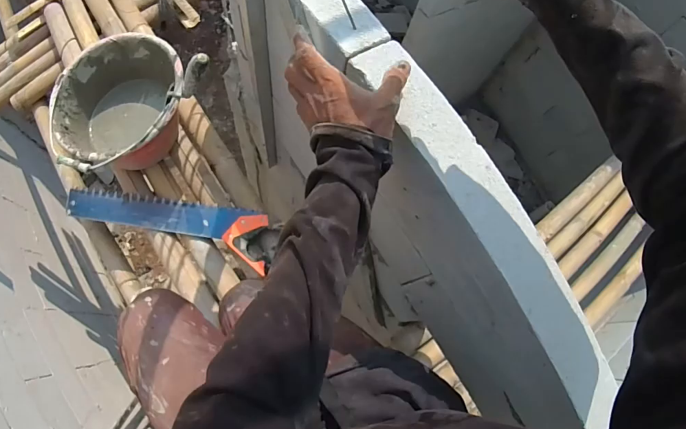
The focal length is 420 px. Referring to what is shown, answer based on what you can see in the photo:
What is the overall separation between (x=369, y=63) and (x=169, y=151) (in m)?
0.57

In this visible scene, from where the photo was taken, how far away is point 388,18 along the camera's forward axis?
3155 millimetres

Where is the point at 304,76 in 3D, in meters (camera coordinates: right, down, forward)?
(-0.040, -0.151, 0.443)

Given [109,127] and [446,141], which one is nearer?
[446,141]

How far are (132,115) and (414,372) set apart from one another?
753 millimetres

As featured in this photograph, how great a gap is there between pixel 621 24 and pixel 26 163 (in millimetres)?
2610

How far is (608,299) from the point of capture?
41.37 inches

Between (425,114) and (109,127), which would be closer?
(425,114)

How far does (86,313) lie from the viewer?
171.8 centimetres

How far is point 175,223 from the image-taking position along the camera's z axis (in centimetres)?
84.2

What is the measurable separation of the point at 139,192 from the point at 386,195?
552 mm

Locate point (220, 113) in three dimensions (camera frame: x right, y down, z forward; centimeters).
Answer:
(-81.0, -68.4, 270.4)

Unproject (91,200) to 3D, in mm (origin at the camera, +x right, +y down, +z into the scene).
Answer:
(-561, -39, 830)

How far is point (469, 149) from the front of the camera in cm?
48.2

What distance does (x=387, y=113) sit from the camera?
0.43m

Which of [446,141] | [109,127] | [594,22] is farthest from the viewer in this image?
[109,127]

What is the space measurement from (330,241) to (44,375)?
136.4cm

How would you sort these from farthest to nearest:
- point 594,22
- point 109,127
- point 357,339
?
point 109,127 → point 357,339 → point 594,22

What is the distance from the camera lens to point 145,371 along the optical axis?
1.722 ft

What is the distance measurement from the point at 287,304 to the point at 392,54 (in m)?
0.33

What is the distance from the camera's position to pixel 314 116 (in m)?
0.45

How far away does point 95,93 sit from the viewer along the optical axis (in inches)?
38.01
